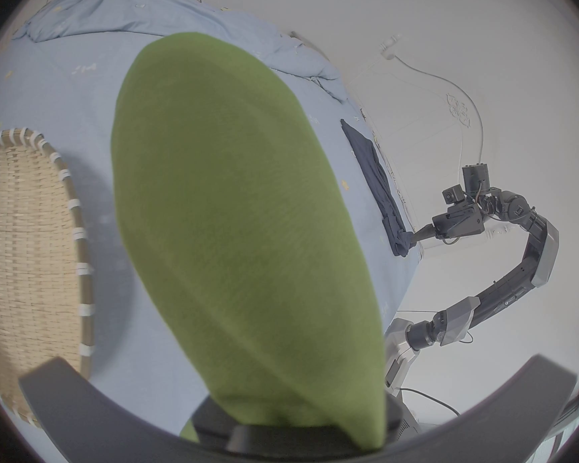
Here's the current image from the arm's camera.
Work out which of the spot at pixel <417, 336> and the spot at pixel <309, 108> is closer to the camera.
the spot at pixel <417, 336>

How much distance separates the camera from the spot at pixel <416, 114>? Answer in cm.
about 73.9 centimetres

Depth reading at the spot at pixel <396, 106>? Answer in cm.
about 80.9 centimetres

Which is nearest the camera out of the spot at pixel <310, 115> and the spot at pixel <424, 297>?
the spot at pixel <310, 115>

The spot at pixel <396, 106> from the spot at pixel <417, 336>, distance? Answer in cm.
about 121.5 centimetres

